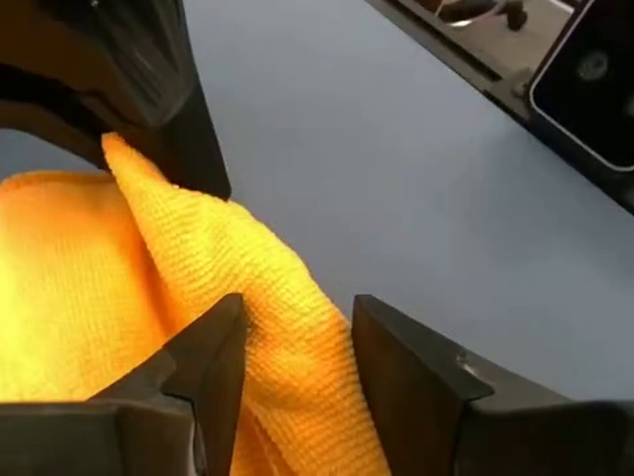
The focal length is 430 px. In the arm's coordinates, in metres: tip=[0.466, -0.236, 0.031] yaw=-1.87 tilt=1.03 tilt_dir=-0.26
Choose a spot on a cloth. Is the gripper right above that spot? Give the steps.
Cloth: at (287, 298)
Going straight down, the gripper lands at: (298, 317)
Error right in the image ≈ -0.002 m
Error up in the image ≈ 0.003 m
Image right, in the arm's axes = (cos(yaw), sin(yaw)) = (cos(-1.87), sin(-1.87)) = (-0.295, -0.956)
Image up, in the arm's axes = (-sin(yaw), cos(yaw)) = (0.956, -0.295)
Move = error right × image right + error up × image up = -0.002 × (-0.295, -0.956) + 0.003 × (0.956, -0.295) = (0.003, 0.001) m
Goal = tip + move = (0.466, -0.236) + (0.003, 0.001) = (0.469, -0.235) m
Length of the move = √(0.003² + 0.001²) = 0.003 m
Lined up (within 0.02 m)? 0.003 < 0.02, so yes
